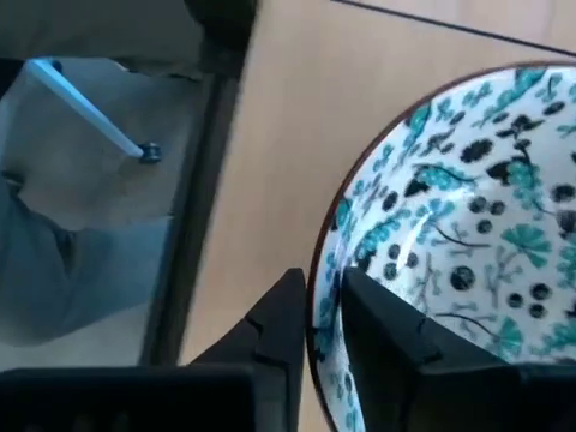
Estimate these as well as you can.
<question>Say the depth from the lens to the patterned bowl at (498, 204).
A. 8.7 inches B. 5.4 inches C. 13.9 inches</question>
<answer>B</answer>
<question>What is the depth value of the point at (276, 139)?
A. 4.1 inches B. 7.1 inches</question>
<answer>B</answer>
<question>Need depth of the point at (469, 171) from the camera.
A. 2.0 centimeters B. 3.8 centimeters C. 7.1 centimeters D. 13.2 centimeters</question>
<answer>D</answer>
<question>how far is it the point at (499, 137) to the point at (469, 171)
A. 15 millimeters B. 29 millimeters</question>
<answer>A</answer>
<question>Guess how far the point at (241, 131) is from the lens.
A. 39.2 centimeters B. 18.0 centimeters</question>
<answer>B</answer>
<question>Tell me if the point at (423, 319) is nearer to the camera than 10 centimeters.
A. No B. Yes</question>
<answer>B</answer>
